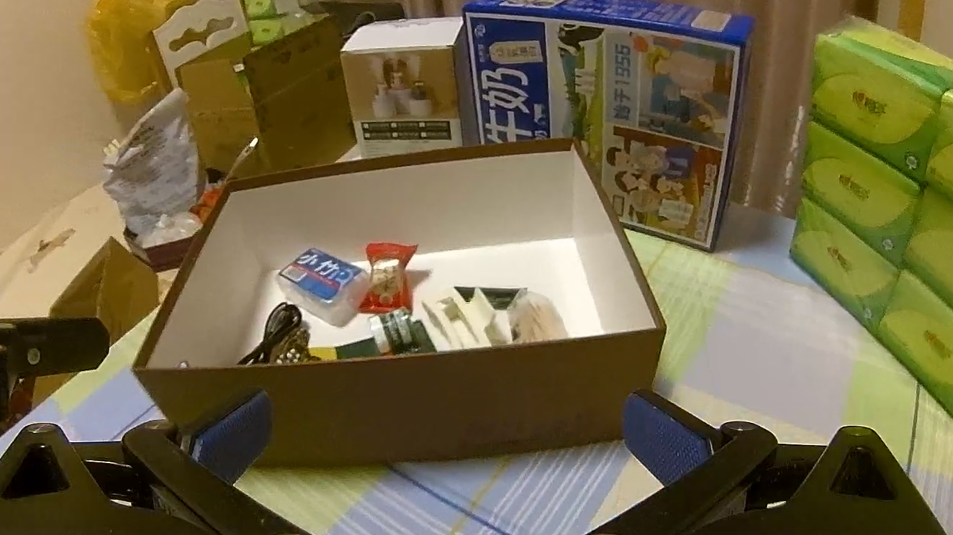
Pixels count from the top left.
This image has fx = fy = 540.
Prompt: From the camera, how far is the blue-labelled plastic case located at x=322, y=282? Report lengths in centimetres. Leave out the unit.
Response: 49.4

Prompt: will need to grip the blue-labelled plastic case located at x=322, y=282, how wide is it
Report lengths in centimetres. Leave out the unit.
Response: 6.2

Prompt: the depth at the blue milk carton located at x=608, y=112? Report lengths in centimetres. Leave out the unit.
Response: 48.3

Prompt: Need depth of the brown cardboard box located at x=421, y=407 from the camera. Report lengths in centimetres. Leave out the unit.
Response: 32.6

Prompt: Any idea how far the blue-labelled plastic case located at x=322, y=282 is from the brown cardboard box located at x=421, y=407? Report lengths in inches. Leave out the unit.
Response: 8.2

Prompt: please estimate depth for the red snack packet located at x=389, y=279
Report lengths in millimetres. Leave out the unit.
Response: 492

